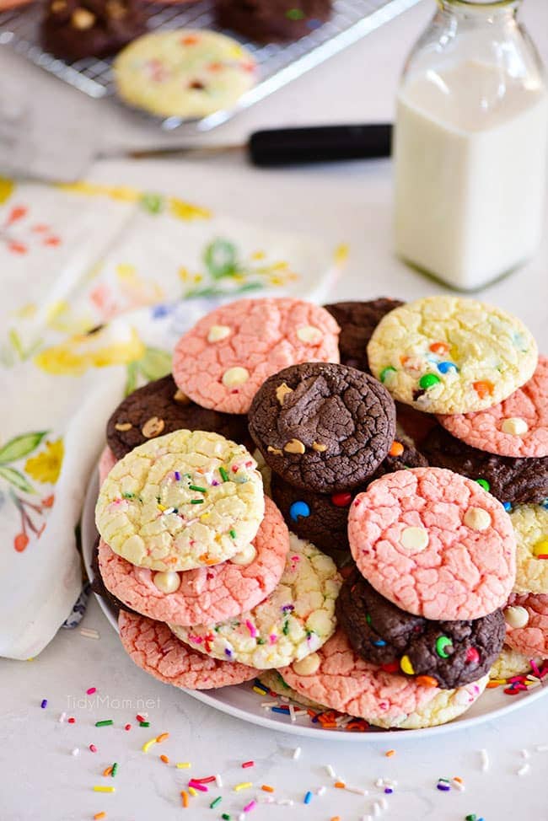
**What is the longest dimension of the vanilla cookie at [452, 355]? Give it in cm.**
Approx. 7.3 centimeters

**What is the length of the chocolate cookie at [417, 638] at its widest or tallest, whichever is longer? Give it in cm.**
Approx. 6.3 centimeters

